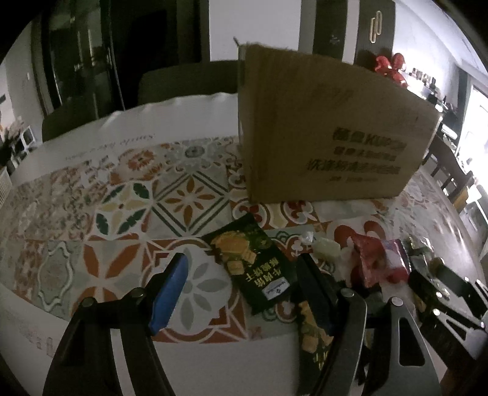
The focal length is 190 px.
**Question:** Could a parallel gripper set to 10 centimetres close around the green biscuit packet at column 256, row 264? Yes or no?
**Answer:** yes

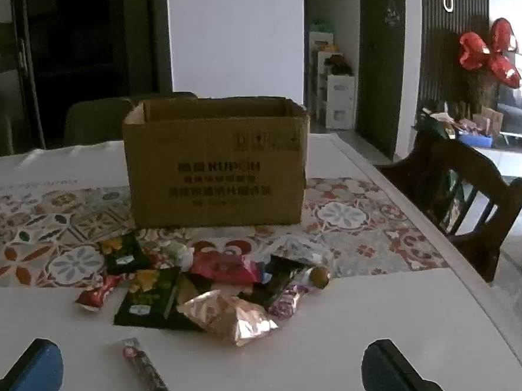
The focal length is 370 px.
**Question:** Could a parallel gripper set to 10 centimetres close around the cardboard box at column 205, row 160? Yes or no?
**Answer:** no

